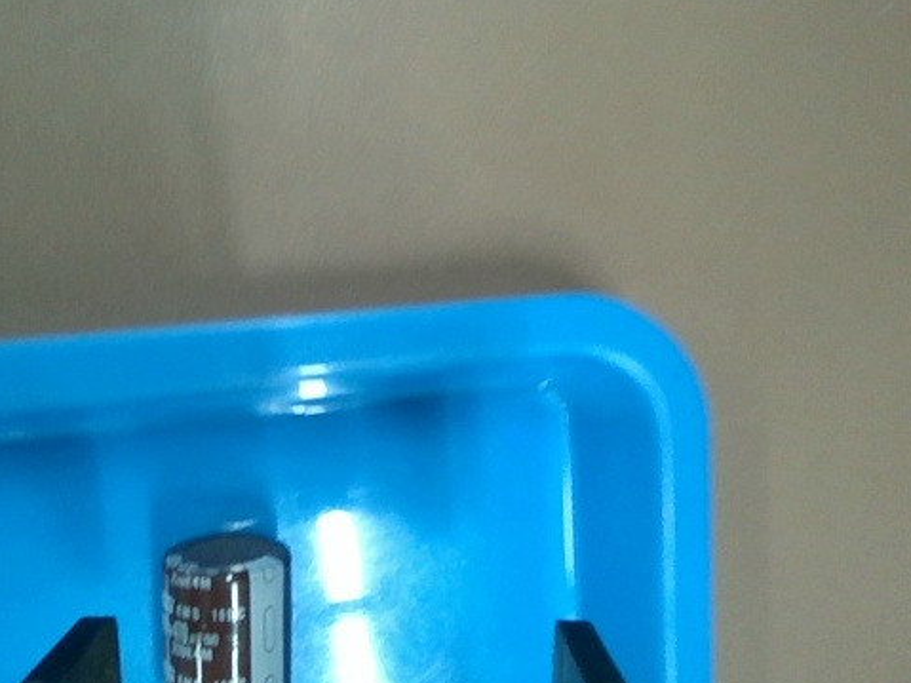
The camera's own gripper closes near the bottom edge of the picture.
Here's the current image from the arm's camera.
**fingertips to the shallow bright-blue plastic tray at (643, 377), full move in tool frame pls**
Go 7.2 cm right, 6.2 cm up and 1.5 cm forward.

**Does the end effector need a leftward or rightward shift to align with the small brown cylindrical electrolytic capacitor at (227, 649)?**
left

